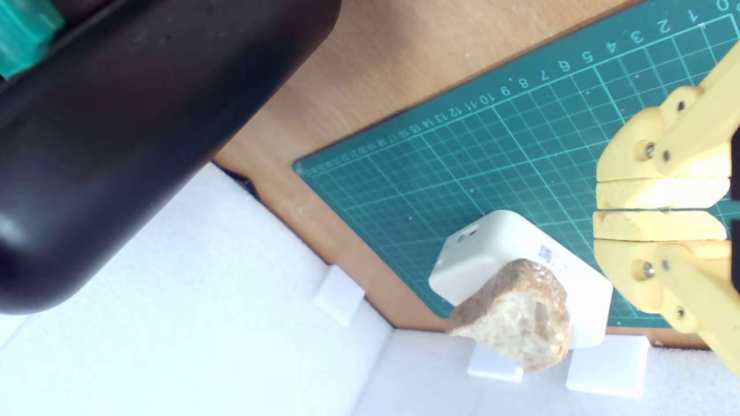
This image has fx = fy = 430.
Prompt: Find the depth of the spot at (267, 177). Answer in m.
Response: Approx. 0.581 metres.

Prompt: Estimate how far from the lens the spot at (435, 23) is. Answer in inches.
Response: Approx. 12.0 inches.

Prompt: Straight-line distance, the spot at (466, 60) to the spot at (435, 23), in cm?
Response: Approx. 3.5 centimetres.

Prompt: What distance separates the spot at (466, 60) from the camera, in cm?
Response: Approx. 31.5 centimetres.

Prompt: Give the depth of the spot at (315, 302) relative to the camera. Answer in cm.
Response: Approx. 66.5 centimetres.

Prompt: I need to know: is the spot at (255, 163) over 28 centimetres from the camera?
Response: Yes.

